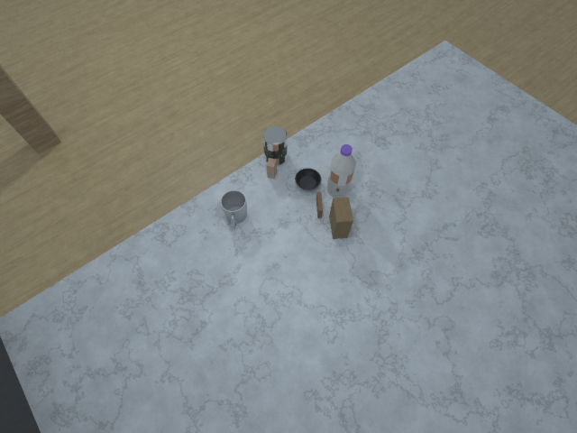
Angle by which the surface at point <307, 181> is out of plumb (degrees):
90
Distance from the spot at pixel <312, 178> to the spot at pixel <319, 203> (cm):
12
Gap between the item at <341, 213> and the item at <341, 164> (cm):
6
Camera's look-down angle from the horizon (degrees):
61
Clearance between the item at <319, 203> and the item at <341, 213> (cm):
2
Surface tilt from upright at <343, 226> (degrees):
0
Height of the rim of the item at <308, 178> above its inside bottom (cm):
2
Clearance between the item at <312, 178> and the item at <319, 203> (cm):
2
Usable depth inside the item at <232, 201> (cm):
8
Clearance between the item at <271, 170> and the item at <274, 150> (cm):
2
